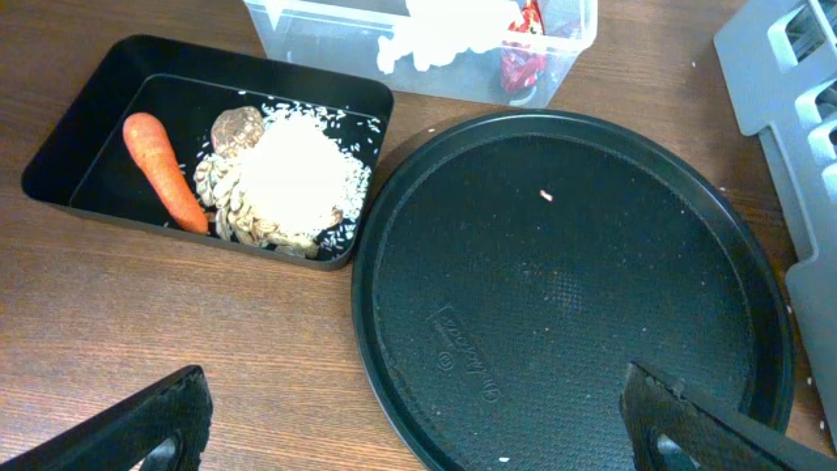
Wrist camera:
**distance gripper fingertips→the carrot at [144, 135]?**
Approx. 36.7 cm.

**How far away along the pointing direction is the shallow black tray at [525, 288] from the gripper fingertips?**
Approx. 23.8 cm.

**Where does the shallow black tray at [525, 288] sit laterally compared with the fingertips?**
9.0 cm right.

